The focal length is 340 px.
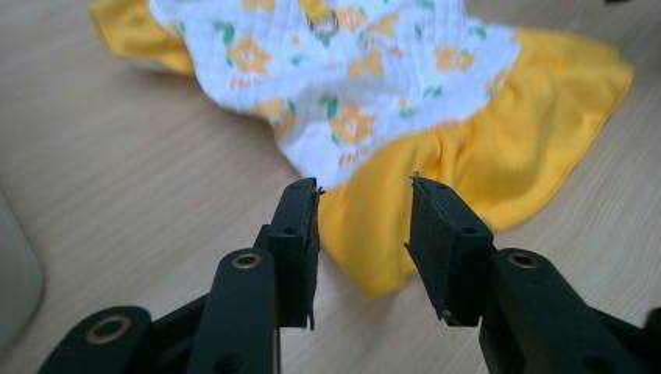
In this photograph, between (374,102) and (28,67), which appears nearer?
(374,102)

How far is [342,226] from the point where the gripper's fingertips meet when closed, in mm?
63

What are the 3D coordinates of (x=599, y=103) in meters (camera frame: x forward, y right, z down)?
(0.233, 0.186, -0.058)

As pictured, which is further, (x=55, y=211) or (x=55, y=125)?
(x=55, y=125)

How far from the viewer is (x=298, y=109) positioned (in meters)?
0.207

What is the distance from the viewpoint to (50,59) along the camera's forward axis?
0.253m

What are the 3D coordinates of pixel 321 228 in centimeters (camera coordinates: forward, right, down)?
(17.8, -0.5, 2.2)

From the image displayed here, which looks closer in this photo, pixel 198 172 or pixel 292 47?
pixel 198 172

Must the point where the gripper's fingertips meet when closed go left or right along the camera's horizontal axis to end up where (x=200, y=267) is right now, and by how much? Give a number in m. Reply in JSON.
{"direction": "left", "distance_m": 0.077}

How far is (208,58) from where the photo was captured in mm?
227

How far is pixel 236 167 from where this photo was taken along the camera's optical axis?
20.8 centimetres

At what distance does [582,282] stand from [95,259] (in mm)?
255

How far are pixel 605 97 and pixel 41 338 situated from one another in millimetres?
358

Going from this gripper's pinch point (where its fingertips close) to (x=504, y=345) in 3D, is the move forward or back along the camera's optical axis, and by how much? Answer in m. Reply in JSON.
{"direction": "back", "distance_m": 0.047}

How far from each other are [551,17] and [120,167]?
0.366 meters

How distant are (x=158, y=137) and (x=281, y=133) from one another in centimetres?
8.3

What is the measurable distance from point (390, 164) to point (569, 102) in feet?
0.497

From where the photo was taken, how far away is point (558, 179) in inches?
8.10

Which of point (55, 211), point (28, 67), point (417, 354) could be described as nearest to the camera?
point (417, 354)

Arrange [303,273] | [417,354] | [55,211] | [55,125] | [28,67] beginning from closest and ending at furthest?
[303,273] < [417,354] < [55,211] < [55,125] < [28,67]

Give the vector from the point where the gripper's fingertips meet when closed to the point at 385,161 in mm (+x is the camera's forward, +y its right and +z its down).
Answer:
(60, 19, -21)

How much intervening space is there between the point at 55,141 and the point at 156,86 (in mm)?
72

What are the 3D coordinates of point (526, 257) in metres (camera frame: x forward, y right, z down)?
(0.071, 0.041, 0.015)

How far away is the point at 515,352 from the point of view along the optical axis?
0.064 metres

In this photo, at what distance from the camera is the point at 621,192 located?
8.09 inches

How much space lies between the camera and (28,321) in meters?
0.158

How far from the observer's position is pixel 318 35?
0.246 metres
